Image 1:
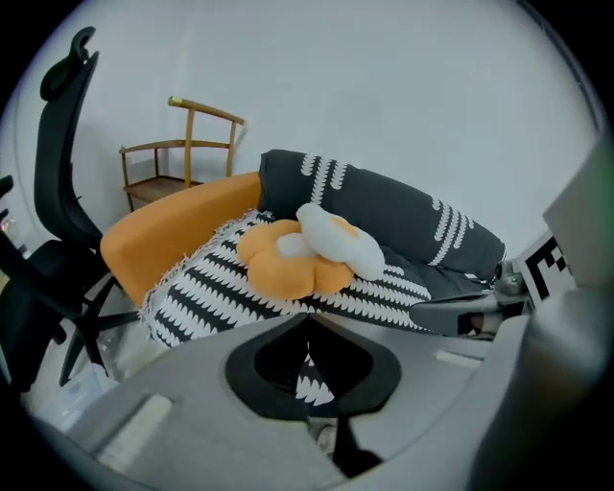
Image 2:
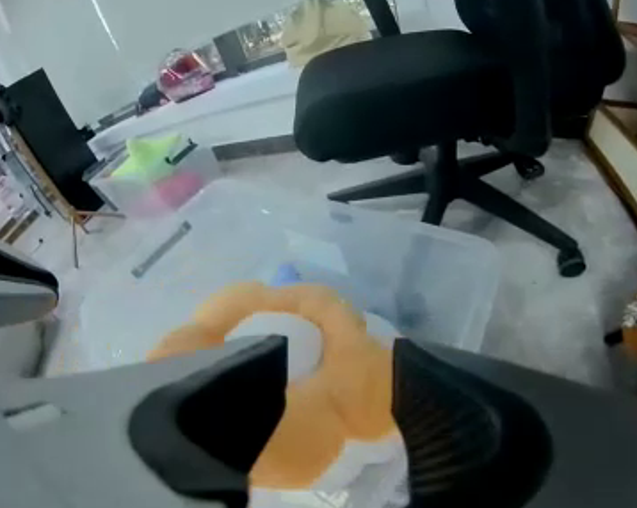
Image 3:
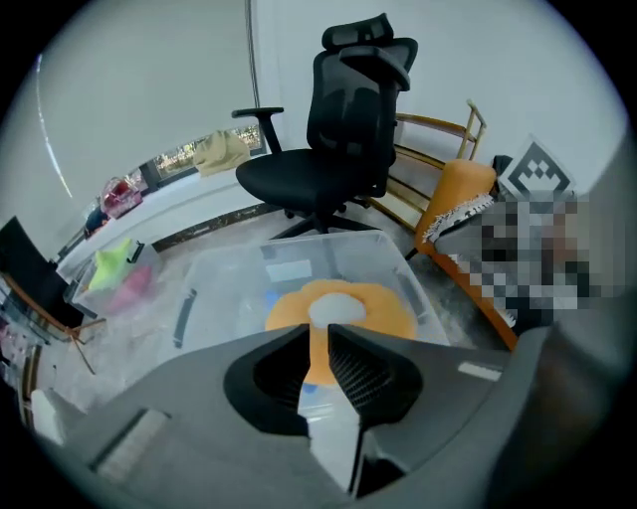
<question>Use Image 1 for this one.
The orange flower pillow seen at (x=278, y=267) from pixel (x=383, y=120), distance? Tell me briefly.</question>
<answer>About 27.1 in apart.</answer>
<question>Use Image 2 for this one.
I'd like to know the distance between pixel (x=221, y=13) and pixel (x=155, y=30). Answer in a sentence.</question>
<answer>That's roughly 18.1 in.</answer>
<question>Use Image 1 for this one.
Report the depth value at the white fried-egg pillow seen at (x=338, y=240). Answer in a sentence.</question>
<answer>The white fried-egg pillow seen at (x=338, y=240) sits about 11.4 in away.</answer>
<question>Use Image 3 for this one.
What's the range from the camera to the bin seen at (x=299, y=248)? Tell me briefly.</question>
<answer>Looks like 18.2 in.</answer>
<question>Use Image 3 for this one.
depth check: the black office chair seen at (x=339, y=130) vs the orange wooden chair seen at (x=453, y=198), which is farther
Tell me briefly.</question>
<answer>Looks like the black office chair.</answer>
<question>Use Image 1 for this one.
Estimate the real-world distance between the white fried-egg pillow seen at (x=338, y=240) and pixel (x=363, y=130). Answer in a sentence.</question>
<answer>It comes to 21.1 in.</answer>
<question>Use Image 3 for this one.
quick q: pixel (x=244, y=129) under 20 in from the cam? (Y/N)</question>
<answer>N.</answer>
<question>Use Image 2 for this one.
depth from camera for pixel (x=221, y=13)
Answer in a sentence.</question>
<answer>It's 32.9 in away.</answer>
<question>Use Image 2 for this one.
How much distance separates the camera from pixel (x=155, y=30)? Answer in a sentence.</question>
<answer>The depth is 38.6 in.</answer>
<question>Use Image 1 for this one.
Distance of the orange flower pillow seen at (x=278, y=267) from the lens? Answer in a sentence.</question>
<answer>Its depth is about 11.1 in.</answer>
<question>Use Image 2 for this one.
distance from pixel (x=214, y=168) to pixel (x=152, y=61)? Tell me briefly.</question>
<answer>roughly 29.8 in</answer>
